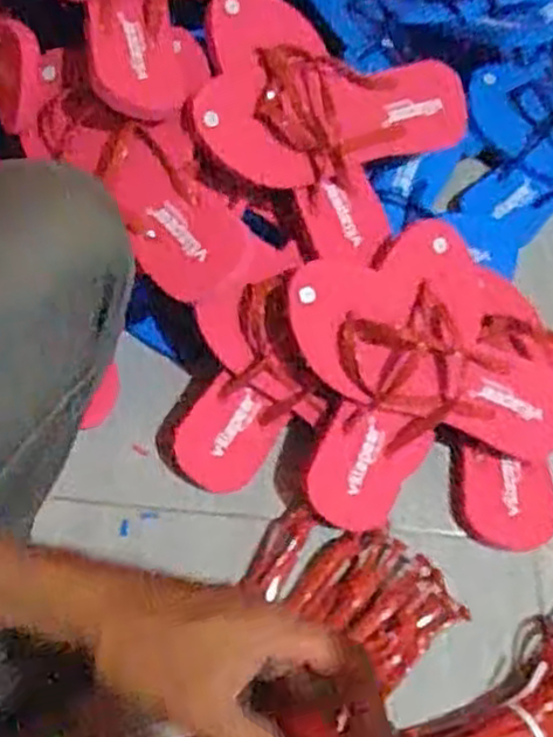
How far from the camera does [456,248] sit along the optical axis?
0.701 metres

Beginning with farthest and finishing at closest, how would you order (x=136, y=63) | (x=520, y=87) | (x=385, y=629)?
(x=520, y=87) > (x=385, y=629) > (x=136, y=63)

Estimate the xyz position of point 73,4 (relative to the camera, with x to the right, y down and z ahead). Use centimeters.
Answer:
(-15.1, -27.1, 59.7)

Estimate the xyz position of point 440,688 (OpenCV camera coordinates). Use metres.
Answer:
(0.116, 0.231, 0.660)

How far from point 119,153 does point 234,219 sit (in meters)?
0.106

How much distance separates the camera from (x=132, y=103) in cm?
60.1

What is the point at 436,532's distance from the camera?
703mm

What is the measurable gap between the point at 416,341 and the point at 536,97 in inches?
14.16

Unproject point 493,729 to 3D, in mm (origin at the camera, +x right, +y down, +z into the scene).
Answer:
(142, 240, 615)

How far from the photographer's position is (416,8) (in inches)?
33.59

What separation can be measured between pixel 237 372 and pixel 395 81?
26.9 cm

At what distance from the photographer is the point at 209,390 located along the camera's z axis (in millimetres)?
684

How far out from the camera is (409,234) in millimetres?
679

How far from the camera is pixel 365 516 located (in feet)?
2.238

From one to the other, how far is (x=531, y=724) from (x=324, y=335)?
30.1 cm

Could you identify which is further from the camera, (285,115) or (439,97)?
(439,97)

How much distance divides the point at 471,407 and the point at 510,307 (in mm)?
120

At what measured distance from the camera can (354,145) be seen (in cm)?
67.1

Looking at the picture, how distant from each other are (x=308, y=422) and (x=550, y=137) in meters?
0.380

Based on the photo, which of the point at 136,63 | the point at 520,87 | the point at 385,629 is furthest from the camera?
the point at 520,87

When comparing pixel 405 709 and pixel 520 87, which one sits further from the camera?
pixel 520 87

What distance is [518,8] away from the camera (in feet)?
2.945

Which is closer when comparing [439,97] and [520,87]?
[439,97]
